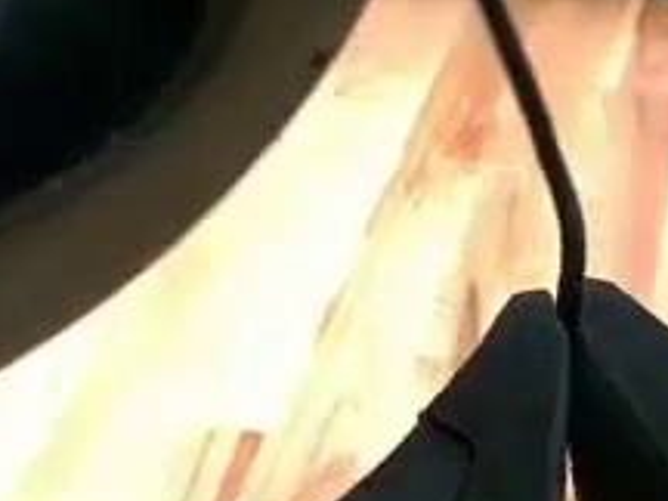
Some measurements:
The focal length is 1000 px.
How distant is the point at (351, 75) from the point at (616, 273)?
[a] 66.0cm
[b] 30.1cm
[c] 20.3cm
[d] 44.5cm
[c]
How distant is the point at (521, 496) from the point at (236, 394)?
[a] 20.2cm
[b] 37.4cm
[b]
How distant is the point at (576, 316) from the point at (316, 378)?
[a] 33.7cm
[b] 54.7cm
[a]
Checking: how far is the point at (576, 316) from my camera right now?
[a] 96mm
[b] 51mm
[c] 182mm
[a]
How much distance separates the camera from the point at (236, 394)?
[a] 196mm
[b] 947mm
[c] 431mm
[c]
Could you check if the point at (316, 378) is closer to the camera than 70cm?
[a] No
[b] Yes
[b]
